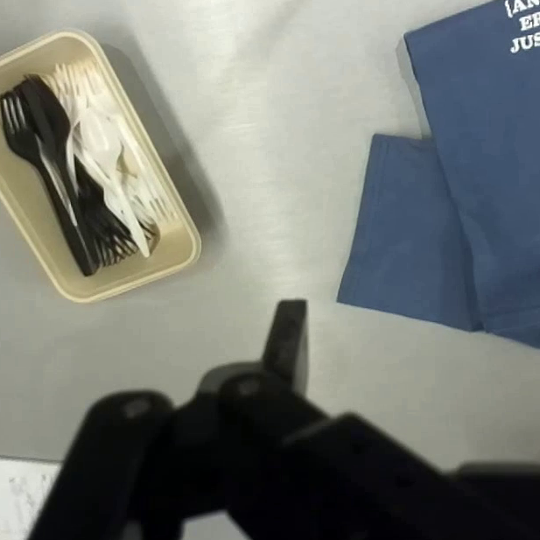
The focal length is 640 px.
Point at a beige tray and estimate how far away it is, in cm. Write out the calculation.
Position in the image: (68, 45)
Edges: (9, 52), (136, 286)
Span in pixels = √((136 − 9)² + (286 − 52)²) = 266 px
Physical span ≈ 22.2 cm
Distance = focal length × physical span ÷ span in pixels = 640 × 22.2 ÷ 266 = 53.4 cm
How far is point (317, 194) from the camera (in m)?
0.593
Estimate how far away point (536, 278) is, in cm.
58.2
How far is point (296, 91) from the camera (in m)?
0.560
